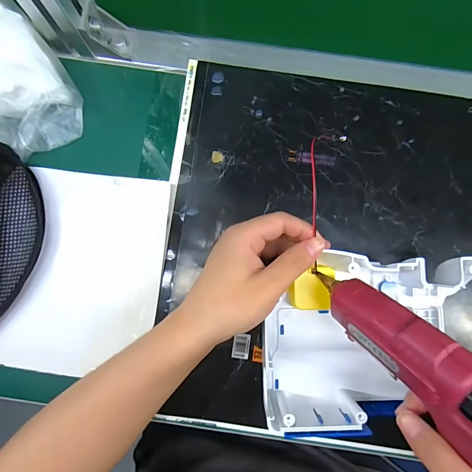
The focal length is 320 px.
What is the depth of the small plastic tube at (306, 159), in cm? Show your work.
Edge pixels: (287, 155), (334, 163)
Actual size ≈ 4.9 cm
Apparent size = √((334 − 287)² + (163 − 155)²) = 48 px
Distance = focal length × actual size ÷ apparent size = 320 × 4.9 ÷ 48 = 32.7 cm
